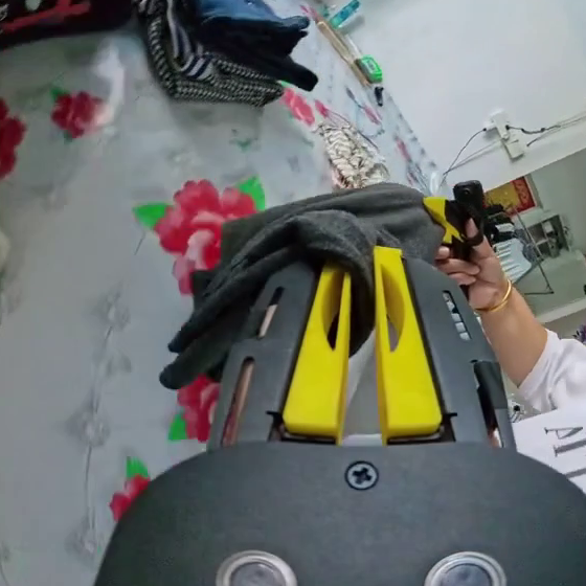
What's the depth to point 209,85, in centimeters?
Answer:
48.3 cm
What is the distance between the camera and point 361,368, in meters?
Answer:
0.586 m
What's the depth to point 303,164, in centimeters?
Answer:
71.0 cm
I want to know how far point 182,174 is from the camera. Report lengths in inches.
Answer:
17.4 in
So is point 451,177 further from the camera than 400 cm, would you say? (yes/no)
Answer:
no
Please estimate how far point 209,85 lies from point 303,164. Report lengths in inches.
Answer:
12.3 in
